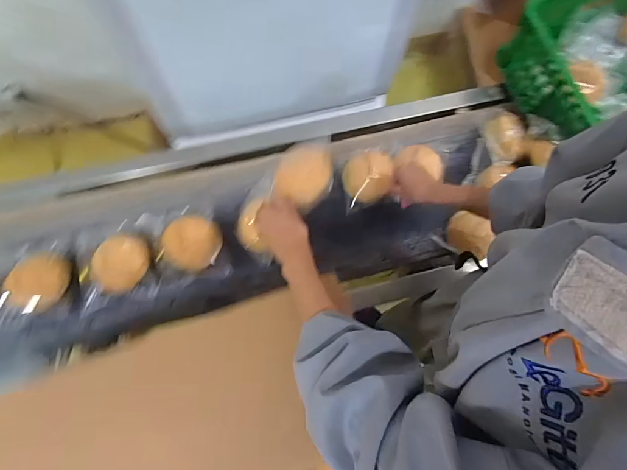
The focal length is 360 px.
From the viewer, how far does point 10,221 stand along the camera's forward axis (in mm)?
675

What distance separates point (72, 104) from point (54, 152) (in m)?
0.23

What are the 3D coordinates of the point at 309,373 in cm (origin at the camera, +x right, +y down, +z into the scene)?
(-0.4, 13.9, 36.1)

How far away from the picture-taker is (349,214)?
2.300 feet

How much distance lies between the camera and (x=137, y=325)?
69.7 cm

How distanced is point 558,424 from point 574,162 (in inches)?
9.81

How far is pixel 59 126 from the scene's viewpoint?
157.2 cm

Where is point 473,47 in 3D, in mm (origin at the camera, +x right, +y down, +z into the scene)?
(745, -876, 1643)

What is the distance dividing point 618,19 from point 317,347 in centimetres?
95.3

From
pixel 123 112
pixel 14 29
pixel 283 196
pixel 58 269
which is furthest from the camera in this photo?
pixel 123 112

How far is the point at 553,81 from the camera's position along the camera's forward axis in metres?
0.68

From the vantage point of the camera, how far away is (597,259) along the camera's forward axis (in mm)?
117

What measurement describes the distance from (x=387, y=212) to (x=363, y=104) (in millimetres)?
391

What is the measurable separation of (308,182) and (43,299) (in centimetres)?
52.0

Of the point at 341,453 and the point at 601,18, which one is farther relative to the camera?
the point at 601,18

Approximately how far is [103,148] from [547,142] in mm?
1602

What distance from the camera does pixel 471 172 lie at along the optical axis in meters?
0.69

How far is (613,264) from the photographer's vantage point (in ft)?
0.37

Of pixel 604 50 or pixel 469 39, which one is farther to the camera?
pixel 469 39

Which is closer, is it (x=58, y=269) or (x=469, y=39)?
(x=58, y=269)

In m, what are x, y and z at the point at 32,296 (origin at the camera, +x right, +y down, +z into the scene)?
(-0.497, 0.109, 0.629)

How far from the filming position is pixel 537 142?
710 mm

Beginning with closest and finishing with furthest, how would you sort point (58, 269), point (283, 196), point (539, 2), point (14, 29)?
point (283, 196) < point (58, 269) < point (539, 2) < point (14, 29)
